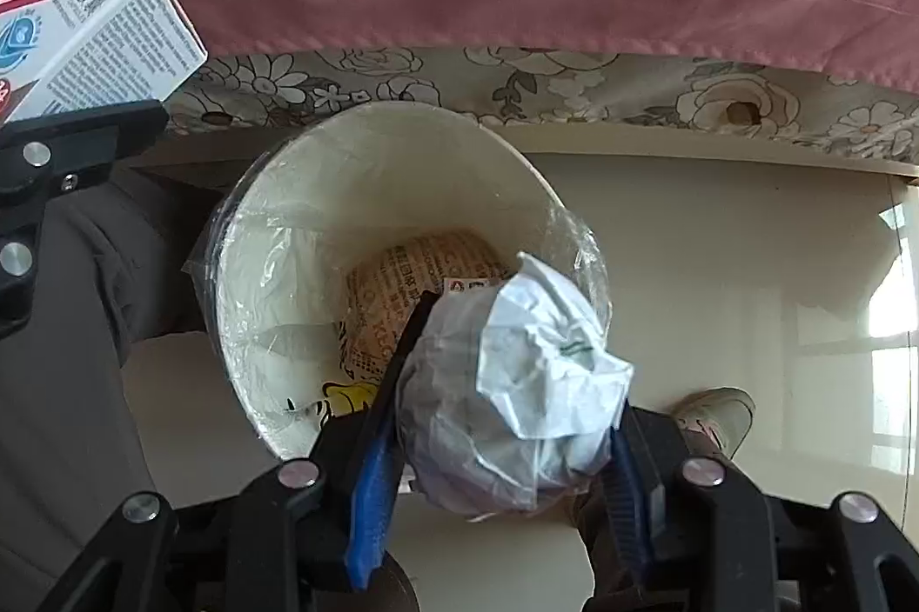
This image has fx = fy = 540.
> If a second camera were placed far out along the first camera's view direction, facing back at it, which object would it see as closer, the crumpled paper ball or the shoe?
1: the crumpled paper ball
2: the shoe
2
> Which side should I shove the shoe from, right or left, so it slides out of the frame across the closer side edge?
1: left
2: right
1
> Suppose the crumpled paper ball were placed in the shoe's spot. Would it appear smaller in the camera image than it does now?
1: no
2: yes
2
> If you stood opposite the camera facing the lens, which side is the shoe on, left or right?
1: right
2: left
2
